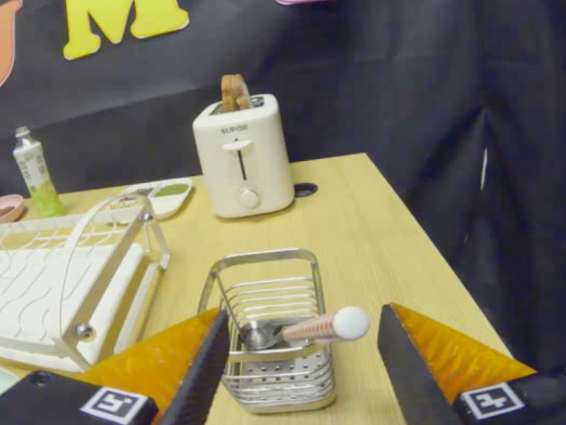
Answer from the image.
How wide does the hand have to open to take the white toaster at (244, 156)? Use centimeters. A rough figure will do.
approximately 12 cm
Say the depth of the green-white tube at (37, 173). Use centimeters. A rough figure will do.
approximately 52 cm
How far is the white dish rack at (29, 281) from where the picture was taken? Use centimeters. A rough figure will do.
approximately 33 cm
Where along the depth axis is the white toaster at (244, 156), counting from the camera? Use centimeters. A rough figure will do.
approximately 45 cm
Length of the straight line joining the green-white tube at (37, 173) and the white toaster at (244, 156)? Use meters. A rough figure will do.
approximately 0.44 m
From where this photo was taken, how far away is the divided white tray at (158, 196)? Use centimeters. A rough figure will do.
approximately 61 cm
